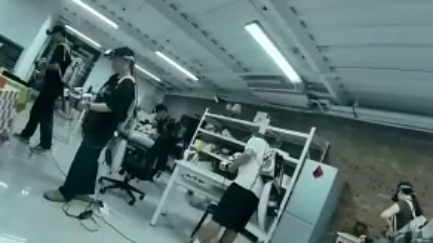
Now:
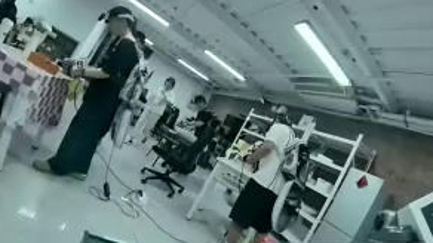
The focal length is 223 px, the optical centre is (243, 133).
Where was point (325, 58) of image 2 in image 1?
[275, 56]
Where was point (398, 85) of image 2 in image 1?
[345, 79]
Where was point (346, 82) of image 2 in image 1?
[296, 78]
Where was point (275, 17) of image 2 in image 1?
[225, 17]
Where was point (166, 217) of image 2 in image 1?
[130, 225]
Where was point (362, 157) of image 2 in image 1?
[316, 149]
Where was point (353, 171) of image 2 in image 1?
[309, 162]
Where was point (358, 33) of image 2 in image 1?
[306, 32]
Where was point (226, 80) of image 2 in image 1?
[179, 81]
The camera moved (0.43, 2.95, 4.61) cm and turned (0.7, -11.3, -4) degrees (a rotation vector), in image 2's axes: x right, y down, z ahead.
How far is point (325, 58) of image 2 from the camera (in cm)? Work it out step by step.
Same point in image 1: (275, 56)
Lens distortion: too large to triangulate
Estimated depth ≈ 278.4 cm
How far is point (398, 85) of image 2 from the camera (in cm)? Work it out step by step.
Same point in image 1: (345, 79)
Lens distortion: too large to triangulate
Estimated depth ≈ 294.1 cm
